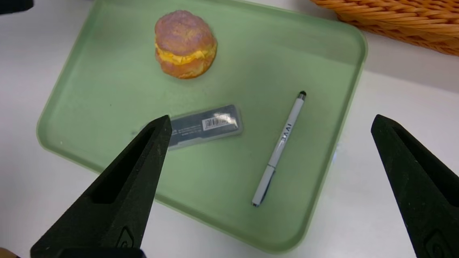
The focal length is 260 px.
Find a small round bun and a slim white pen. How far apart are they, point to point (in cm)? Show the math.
Small round bun: pixel (185, 39), depth ≈ 28.9 cm
Slim white pen: pixel (263, 187), depth ≈ 28.9 cm
Offset across the image ≈ 18.4 cm
Depth offset = 28.9 − 28.9 = 0.0 cm
Distance = √(offset across the image² + depth offset²) = √(18.4² + 0.0²) = 18.4 cm
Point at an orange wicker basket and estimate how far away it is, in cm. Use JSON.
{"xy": [445, 19], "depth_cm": 20.8}
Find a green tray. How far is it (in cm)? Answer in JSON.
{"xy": [289, 52], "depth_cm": 31.8}
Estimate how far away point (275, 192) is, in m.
0.292
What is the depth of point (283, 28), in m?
0.325
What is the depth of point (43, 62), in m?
0.396
